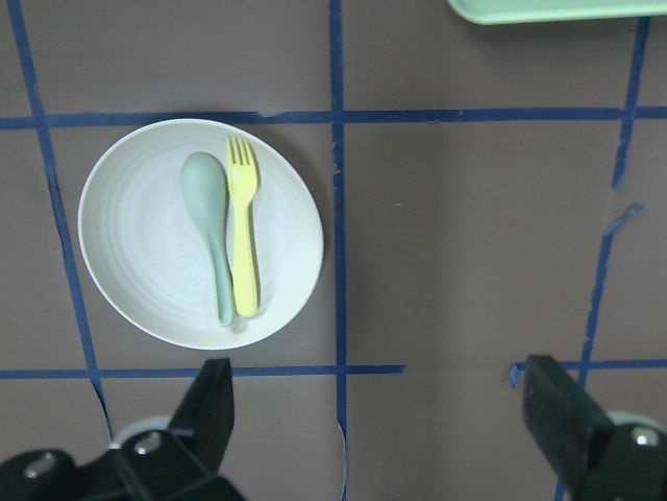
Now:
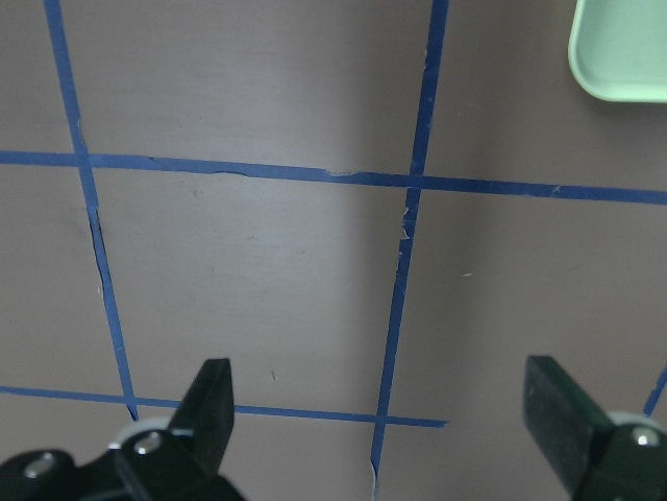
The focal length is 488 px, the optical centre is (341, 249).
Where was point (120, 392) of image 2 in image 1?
[84, 366]
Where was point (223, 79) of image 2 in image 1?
[160, 36]
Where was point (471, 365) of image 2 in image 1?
[416, 300]
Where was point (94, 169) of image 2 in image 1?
[51, 130]
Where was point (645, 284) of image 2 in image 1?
[559, 198]
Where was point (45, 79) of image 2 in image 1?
[5, 50]
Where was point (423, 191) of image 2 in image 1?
[345, 125]
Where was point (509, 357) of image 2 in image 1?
[450, 287]
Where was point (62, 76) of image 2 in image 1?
[20, 46]
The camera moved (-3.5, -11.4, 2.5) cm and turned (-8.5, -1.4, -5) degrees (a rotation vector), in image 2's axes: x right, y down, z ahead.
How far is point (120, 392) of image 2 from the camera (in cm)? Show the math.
Match in image 1: (84, 366)
Lens distortion: small
Without the rotation = (84, 366) rotated by (8.5, 1.4, 5) degrees = (98, 269)
Disparity in y = 269 − 392 = -123 px
Pixels from centre = 269 − 249 = 20 px
Depth = (focal length × move down − pixels from centre × move ahead) / disparity = (488 × (-11.4) − 20 × 2.5) / (-123) = (-5563.2 − 50) / (-123) = -5613.2 / (-123) = 45.6 cm
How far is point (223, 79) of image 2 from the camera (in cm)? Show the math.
Match in image 1: (160, 36)
Lens distortion: small
Without the rotation = (160, 36) rotated by (8.5, 1.4, 5) degrees = (183, -71)
Disparity in y = -71 − 79 = -150 px
Pixels from centre = -71 − 249 = -320 px
Depth = (focal length × move down − pixels from centre × move ahead) / disparity = (488 × (-11.4) − (-320) × 2.5) / (-150) = (-5563.2 − (-800)) / (-150) = -4763.2 / (-150) = 31.8 cm
